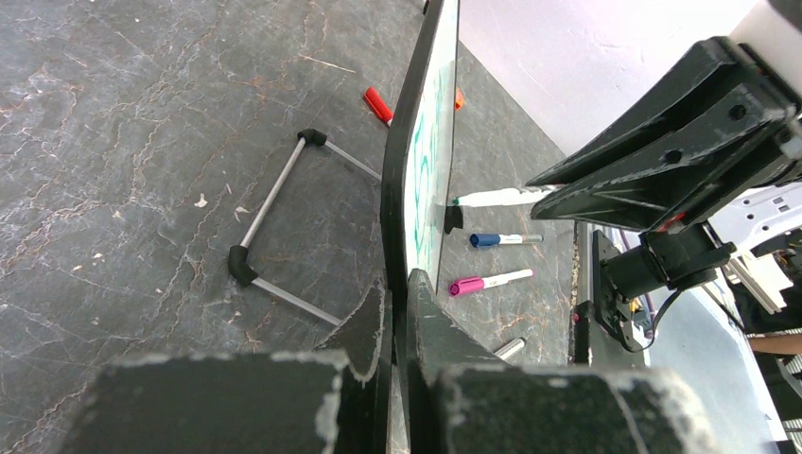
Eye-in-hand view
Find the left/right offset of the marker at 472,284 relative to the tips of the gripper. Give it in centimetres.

Something like 6.1 centimeters to the right.

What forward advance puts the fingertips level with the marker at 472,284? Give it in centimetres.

Roughly 11.8 centimeters ahead of the tips.

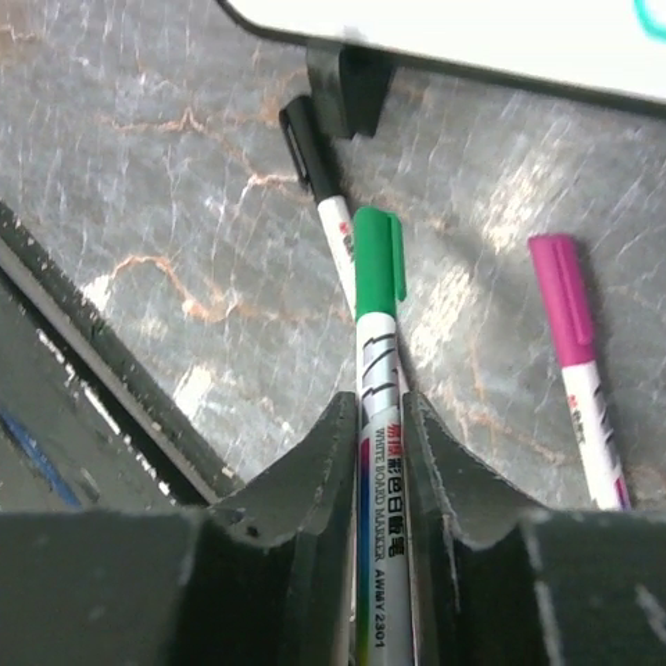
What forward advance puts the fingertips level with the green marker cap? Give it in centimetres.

Roughly 2.8 centimeters ahead of the tips.

